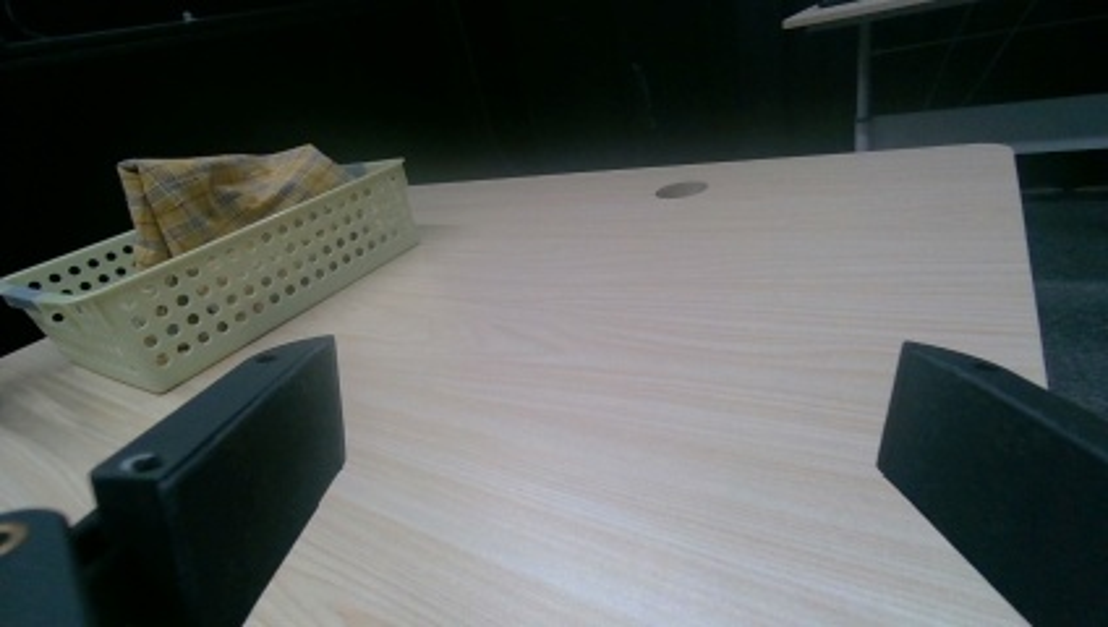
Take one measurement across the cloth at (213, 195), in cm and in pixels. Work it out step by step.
True span ~ 17.1 cm
Edges: (133, 214), (339, 167)
Span in pixels = sqrt((339 - 133)**2 + (214 - 167)**2) = 211 px
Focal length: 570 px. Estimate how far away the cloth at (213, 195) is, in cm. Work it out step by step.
Depth = focal length * true span / span in pixels = 570 * 17.1 / 211 = 46.2 cm
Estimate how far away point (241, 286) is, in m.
0.434
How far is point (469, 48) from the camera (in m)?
1.759
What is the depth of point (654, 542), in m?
0.198
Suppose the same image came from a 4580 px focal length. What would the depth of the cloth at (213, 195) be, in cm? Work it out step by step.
Depth = focal length * true span / span in pixels = 4580 * 17.1 / 211 = 371.2 cm
